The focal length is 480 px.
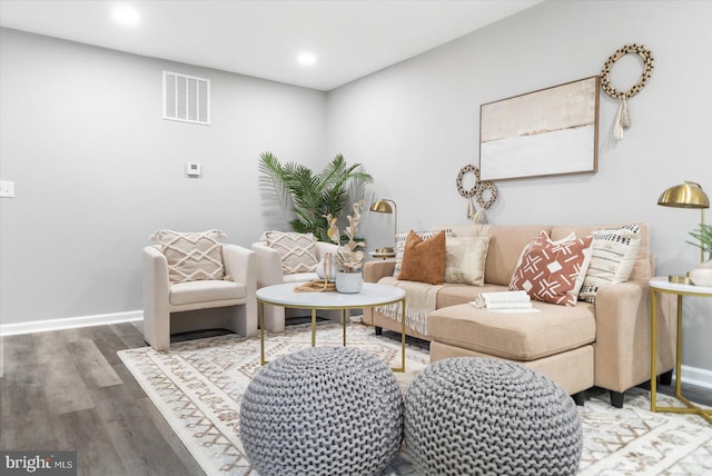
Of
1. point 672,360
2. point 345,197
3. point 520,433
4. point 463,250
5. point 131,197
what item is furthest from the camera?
point 345,197

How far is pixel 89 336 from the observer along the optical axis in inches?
152

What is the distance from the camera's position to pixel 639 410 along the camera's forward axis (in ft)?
7.61

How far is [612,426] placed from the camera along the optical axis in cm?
214

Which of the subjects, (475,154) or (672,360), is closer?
(672,360)

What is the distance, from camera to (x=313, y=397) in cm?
157

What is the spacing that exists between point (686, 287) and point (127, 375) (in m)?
3.03

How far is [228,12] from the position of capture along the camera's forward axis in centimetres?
364

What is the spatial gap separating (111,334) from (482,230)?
3.11 meters

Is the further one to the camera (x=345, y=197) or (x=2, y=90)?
(x=345, y=197)

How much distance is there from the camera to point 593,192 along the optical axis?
3.18 m

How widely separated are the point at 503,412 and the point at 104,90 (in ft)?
14.5

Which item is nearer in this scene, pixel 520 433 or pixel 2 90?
pixel 520 433

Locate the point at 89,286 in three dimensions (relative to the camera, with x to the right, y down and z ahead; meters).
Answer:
(-2.40, 0.44, 4.30)

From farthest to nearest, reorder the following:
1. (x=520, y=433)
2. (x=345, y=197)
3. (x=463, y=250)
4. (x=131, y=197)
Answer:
(x=345, y=197) > (x=131, y=197) > (x=463, y=250) > (x=520, y=433)

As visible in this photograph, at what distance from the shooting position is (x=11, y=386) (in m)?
2.66

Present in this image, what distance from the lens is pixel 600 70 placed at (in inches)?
123

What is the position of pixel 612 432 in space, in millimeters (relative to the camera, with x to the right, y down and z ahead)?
(1120, 848, 2082)

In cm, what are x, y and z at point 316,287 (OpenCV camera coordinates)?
(-24, 30, 285)

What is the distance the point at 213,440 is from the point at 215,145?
3.59 metres

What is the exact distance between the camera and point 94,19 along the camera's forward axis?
3740 millimetres

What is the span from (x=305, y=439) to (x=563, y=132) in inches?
109

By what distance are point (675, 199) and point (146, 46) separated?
427cm
